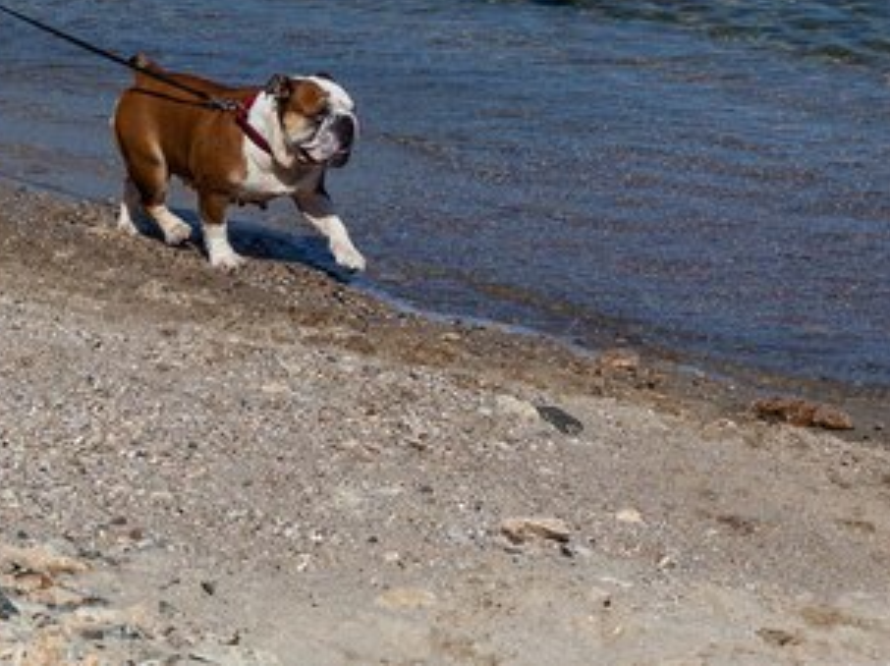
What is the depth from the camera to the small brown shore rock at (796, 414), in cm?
1076.6
